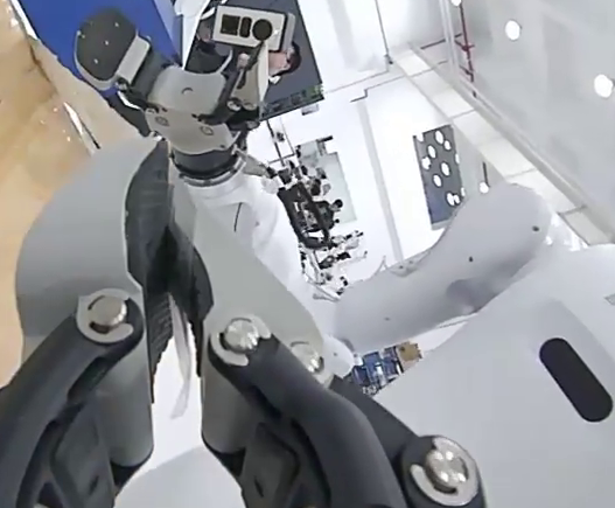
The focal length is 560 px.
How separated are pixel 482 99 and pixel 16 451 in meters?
8.213

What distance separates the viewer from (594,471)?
1.388ft

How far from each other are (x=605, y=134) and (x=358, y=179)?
2537 mm

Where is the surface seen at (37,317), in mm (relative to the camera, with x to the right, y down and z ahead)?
(-48, 12, 95)

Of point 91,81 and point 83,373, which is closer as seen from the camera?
point 83,373

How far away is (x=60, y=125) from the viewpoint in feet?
1.226

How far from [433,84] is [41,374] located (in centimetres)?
789.5

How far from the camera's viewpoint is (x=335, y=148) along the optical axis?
698.4 centimetres

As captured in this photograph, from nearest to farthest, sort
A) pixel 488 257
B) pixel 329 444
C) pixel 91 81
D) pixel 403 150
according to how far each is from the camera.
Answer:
1. pixel 329 444
2. pixel 91 81
3. pixel 488 257
4. pixel 403 150

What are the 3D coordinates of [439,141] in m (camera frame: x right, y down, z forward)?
(1.607, -1.392, 7.343)

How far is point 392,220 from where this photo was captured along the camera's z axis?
24.248 feet

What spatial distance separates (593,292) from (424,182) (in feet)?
23.190

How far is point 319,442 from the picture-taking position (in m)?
0.080

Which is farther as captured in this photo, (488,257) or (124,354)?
(488,257)

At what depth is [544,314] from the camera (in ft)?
1.632

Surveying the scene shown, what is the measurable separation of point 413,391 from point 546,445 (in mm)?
121

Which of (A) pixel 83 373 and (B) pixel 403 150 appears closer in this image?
(A) pixel 83 373

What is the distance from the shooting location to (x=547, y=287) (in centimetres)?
51.5

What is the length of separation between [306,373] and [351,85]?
7358mm

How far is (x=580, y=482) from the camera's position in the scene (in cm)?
42.6

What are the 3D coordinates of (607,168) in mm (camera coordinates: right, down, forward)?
(3062, -901, 6470)

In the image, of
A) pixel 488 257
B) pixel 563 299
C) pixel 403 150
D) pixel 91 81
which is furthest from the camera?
pixel 403 150

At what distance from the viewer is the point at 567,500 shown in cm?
42.7
